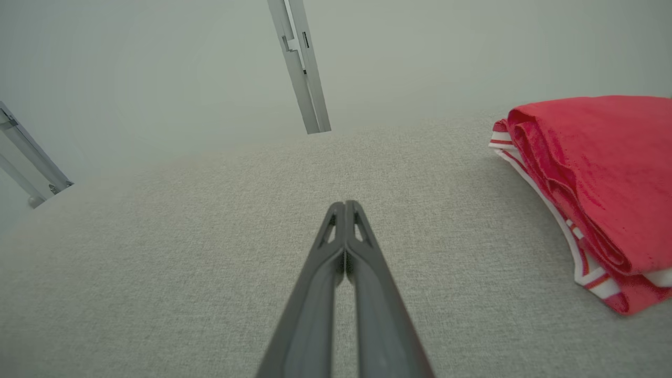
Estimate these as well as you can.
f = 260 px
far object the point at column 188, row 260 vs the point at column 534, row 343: The point at column 188, row 260
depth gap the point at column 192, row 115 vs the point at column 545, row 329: 64 cm
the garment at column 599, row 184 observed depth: 16 cm
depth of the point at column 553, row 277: 17 cm
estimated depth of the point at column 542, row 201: 21 cm
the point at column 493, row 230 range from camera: 20 cm
